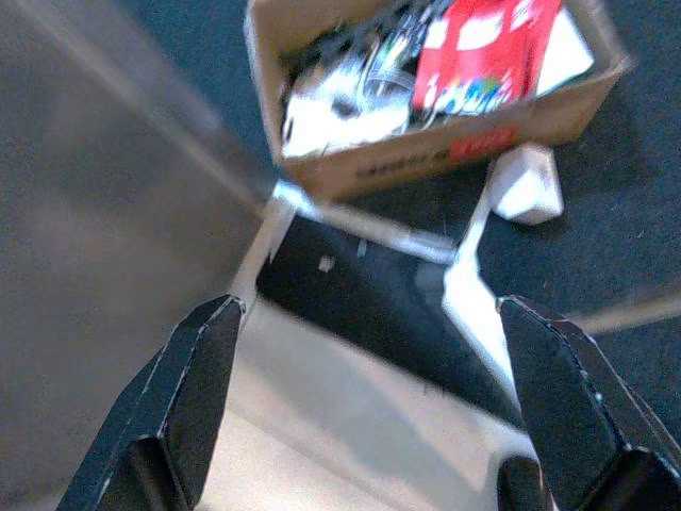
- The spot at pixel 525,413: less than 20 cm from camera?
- yes
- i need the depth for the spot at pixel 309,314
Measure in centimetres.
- 72.8 cm
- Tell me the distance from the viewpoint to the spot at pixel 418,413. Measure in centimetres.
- 65.4 cm
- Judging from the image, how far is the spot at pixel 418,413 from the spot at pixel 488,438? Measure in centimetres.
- 10.4 cm
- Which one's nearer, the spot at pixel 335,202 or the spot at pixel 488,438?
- the spot at pixel 488,438
